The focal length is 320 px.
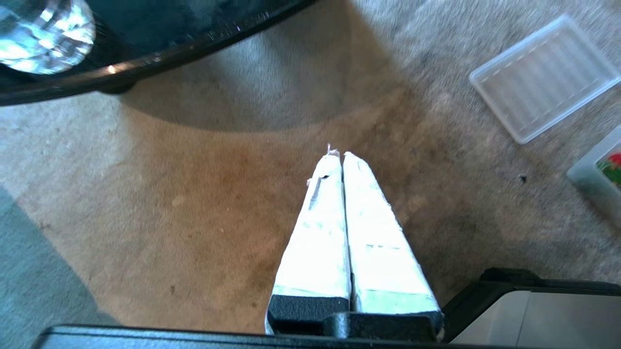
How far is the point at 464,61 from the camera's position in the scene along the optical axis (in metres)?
0.686

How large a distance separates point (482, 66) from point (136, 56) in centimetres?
70.1

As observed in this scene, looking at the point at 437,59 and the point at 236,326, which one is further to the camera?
the point at 437,59

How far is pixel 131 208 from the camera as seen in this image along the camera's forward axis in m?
0.643

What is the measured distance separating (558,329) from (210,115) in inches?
26.35

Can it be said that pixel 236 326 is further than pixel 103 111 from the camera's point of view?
No

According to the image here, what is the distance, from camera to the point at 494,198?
63.7 centimetres

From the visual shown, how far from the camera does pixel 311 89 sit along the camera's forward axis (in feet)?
2.236

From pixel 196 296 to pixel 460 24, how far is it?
81.3 centimetres

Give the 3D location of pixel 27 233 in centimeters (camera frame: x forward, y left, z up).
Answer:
(63.8, 57.6, -10.5)

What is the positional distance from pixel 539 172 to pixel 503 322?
0.418 metres

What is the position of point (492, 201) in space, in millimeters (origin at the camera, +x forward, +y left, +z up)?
(636, -372, -40)

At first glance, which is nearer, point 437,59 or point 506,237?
point 506,237

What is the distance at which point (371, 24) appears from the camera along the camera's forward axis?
0.705 meters

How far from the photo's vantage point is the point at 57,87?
21.8 centimetres

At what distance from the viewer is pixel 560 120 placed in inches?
25.96

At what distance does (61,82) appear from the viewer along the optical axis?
0.217 m
